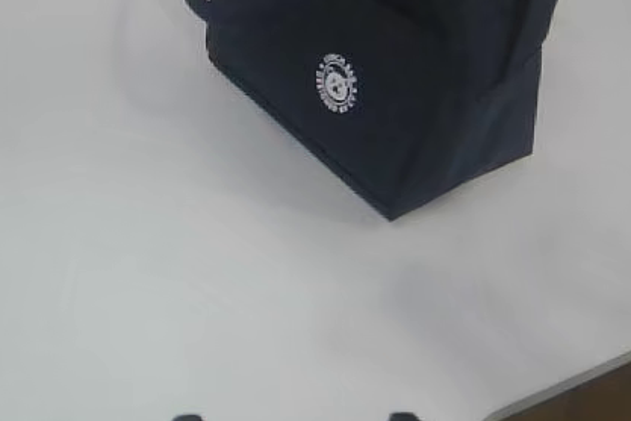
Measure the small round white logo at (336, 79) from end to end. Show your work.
Real size ≈ 3.5 cm
Edges: (336, 55), (336, 112)
Size in pixels = 112 - 55 = 57 px
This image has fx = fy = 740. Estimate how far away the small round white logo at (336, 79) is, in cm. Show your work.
Depth = focal length * real size / size in pixels = 740 * 3.5 / 57 = 45.4 cm
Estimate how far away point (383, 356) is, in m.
0.409
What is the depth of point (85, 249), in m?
0.460
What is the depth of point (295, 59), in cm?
46.1
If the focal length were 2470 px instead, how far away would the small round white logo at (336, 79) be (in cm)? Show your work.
Depth = focal length * real size / size in pixels = 2470 * 3.5 / 57 = 151.7 cm
